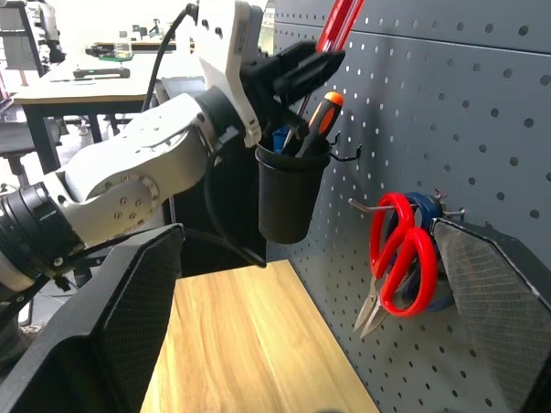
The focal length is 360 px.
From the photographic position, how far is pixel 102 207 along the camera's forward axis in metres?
0.245

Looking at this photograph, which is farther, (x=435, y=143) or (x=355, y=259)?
(x=355, y=259)

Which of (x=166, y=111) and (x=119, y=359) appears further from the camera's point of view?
(x=166, y=111)

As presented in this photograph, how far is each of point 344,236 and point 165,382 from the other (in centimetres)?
26.9

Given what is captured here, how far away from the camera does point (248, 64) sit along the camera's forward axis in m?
0.264

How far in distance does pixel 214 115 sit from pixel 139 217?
0.306ft

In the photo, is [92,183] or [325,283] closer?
[92,183]

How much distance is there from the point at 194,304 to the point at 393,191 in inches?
13.18

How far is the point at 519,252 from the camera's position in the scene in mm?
77

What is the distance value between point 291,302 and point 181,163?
1.084 feet

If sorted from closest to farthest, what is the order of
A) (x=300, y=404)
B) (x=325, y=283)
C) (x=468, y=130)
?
(x=468, y=130)
(x=300, y=404)
(x=325, y=283)

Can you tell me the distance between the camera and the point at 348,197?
16.32 inches

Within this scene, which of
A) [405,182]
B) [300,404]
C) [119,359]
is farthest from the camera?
[300,404]

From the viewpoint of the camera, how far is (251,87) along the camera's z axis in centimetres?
27.0

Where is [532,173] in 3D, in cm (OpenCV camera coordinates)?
(14.6, -1.9, 20.2)

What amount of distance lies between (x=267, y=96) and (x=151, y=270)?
0.225 m

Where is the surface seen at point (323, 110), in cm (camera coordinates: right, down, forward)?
(4.7, -9.4, 35.2)

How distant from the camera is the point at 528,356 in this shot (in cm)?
6.7

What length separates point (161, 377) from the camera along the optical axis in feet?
1.371

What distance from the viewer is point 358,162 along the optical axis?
0.384 meters

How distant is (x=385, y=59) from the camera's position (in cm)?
32.2

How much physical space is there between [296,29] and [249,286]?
1.281 ft

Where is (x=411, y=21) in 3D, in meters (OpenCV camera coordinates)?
(0.109, -0.149, 0.285)
